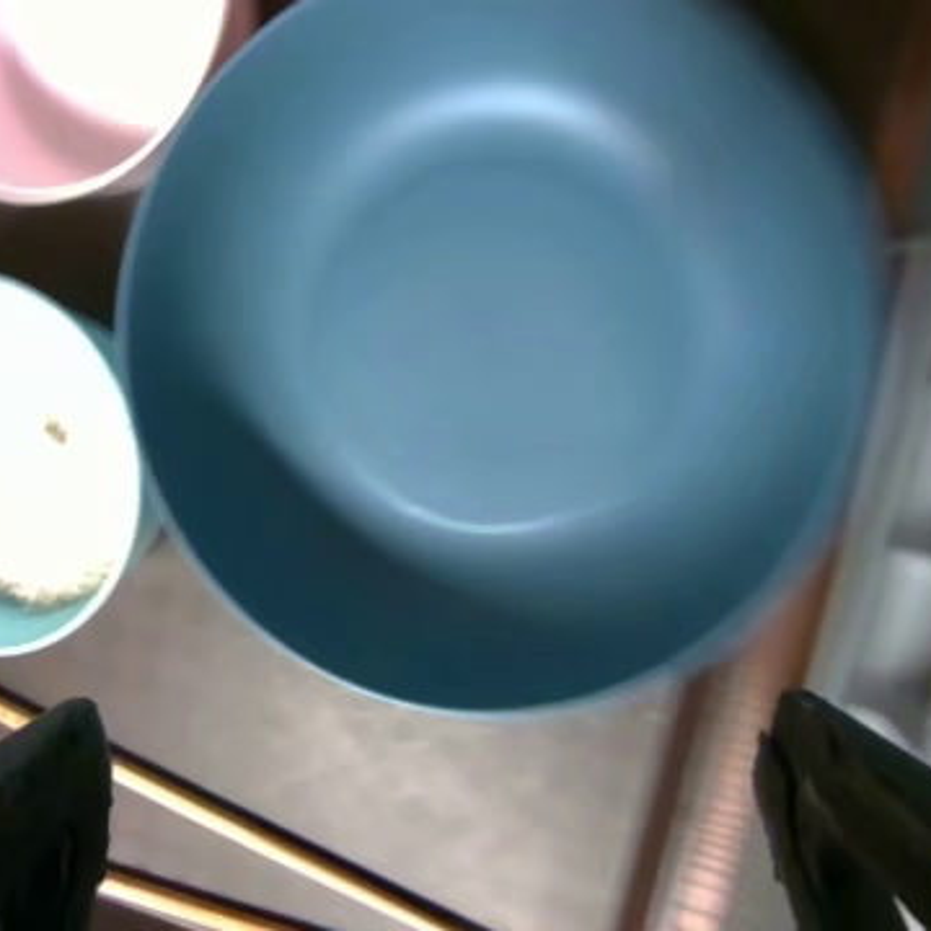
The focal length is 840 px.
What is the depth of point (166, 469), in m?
0.248
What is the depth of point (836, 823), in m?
0.078
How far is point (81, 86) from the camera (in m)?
0.284
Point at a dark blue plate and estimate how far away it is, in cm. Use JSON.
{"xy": [500, 293], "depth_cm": 26.4}
